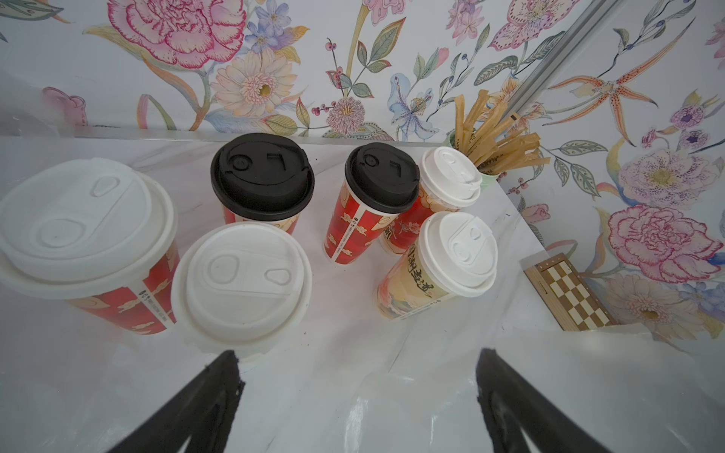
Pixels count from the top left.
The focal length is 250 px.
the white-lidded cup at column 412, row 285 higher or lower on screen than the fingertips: higher
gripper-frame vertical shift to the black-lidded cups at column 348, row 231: down by 6.5 cm
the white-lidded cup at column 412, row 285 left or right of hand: right
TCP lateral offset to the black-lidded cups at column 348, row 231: left by 1.3 cm
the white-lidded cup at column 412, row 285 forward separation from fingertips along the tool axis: 16.1 cm
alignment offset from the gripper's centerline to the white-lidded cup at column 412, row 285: right by 6.0 cm, then down by 10.1 cm
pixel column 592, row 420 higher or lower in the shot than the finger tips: lower
